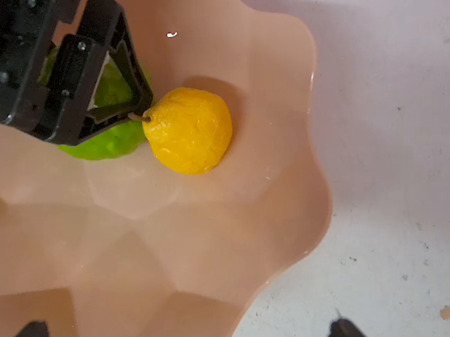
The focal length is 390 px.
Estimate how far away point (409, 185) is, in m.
0.250
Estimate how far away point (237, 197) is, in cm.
24.6
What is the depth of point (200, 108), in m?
0.233
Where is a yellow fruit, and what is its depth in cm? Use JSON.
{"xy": [188, 125], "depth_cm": 22.9}
